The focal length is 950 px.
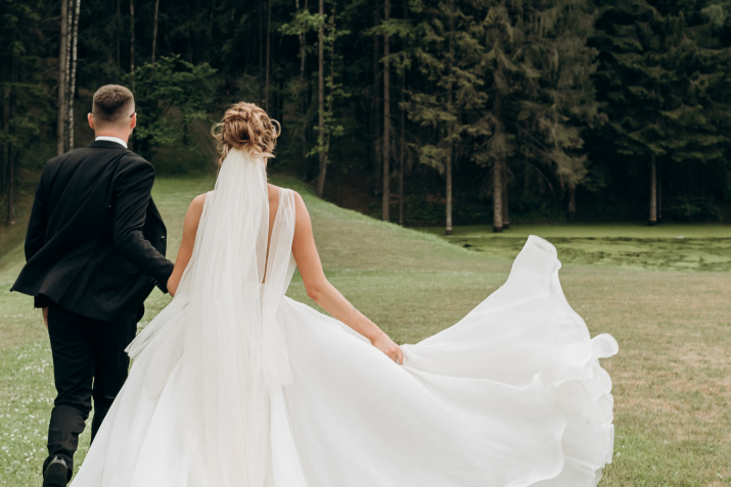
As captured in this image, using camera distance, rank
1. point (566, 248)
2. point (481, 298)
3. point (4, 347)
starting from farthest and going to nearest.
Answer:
point (566, 248), point (481, 298), point (4, 347)

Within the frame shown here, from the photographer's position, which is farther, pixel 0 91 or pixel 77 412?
pixel 0 91

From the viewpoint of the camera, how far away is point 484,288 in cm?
2233

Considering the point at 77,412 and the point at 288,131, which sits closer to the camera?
the point at 77,412

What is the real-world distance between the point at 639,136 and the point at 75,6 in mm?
29002

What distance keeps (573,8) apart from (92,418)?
4415cm

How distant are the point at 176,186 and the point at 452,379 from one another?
38961 millimetres

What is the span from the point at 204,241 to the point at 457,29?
42.8m

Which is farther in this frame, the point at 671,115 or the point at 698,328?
the point at 671,115

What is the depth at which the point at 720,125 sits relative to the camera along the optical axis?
168 ft

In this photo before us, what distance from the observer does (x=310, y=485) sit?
483cm

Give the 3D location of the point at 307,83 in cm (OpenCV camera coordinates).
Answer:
(-313, -841, 4974)

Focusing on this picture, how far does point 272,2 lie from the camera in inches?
2085

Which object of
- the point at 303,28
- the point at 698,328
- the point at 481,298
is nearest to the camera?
the point at 698,328

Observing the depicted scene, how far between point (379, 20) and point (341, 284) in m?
27.2

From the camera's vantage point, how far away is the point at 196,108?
4908cm

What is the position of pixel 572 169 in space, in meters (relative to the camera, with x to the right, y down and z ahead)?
(9.70, -3.51, 46.50)

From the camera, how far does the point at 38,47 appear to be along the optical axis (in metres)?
46.4

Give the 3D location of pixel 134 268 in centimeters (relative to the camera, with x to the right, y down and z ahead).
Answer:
(-140, 15, 563)

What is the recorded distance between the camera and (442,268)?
27994 millimetres

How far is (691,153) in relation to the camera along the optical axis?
5028 centimetres

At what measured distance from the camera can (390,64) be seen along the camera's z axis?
4621 cm

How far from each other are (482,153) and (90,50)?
74.4 feet
